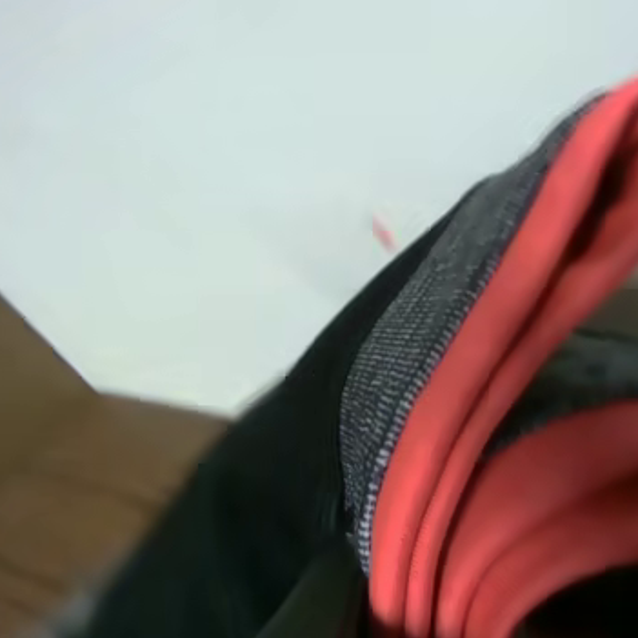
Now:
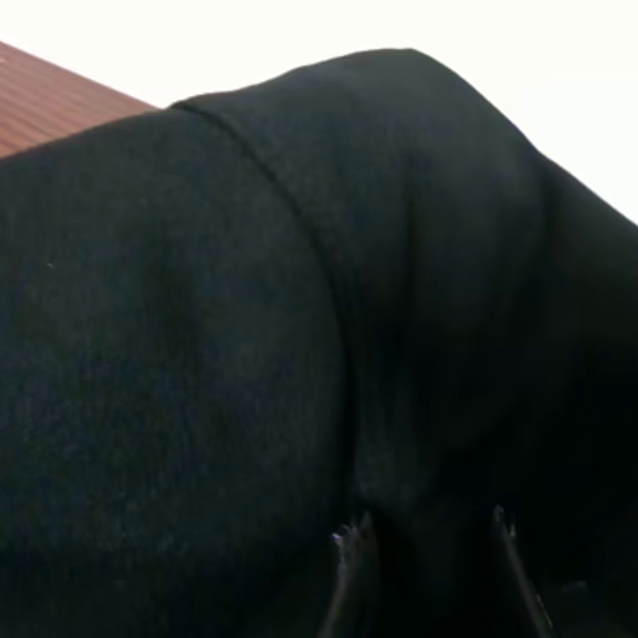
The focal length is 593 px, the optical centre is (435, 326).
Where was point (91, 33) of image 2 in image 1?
[169, 381]
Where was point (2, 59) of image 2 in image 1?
[127, 402]
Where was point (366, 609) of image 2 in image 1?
on the gripper
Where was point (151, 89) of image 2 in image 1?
[205, 400]
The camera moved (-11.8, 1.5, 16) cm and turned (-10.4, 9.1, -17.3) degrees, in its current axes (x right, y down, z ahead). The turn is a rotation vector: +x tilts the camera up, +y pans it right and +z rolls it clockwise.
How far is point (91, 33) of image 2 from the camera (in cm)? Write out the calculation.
Match in image 1: (169, 381)
Lens distortion: small
With the camera's turn undone = (169, 381) rotated by (10.4, -9.1, 17.3) degrees = (55, 169)
Disparity in y = 169 - 33 = 136 px
Pixels from centre = 169 - 326 = -157 px
Depth = (focal length · move down - pixels from centre · move ahead) / disparity = (593 · 1.5 - (-157) · 16) / 136 = (889.5 - (-2512)) / 136 = 3401.5 / 136 = 25.0 cm
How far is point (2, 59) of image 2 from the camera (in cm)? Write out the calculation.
Match in image 1: (127, 402)
Lens distortion: too large to triangulate
Estimated depth ≈ 26.8 cm
